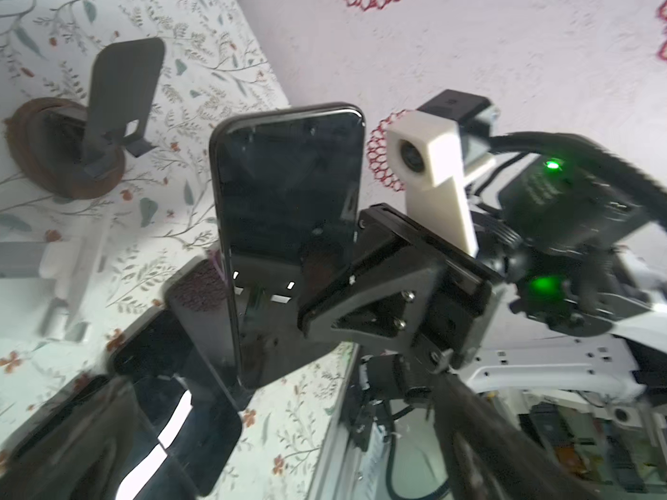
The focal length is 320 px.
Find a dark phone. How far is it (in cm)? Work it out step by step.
Position in the image: (158, 358)
Opposite edges: (136, 333), (224, 465)
Apparent span = √((224 - 136)² + (465 - 333)²) = 159 px
True span ≈ 14.5 cm
Depth = focal length × true span / apparent span = 320 × 14.5 / 159 = 29.2 cm
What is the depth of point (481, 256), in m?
0.215
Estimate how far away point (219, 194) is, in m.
0.127
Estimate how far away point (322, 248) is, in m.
0.164
